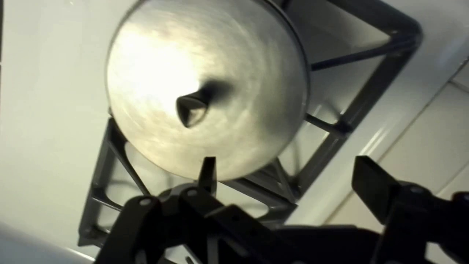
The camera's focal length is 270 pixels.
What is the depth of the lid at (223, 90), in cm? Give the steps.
Physical size ≈ 15.4 cm
Opposite edges: (107, 90), (308, 90)
Size in the image = 308 − 107 = 201 px
Depth = focal length × physical size ÷ size in the image = 270 × 15.4 ÷ 201 = 20.7 cm
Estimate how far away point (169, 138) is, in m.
0.22
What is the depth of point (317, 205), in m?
0.35
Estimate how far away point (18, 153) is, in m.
0.37
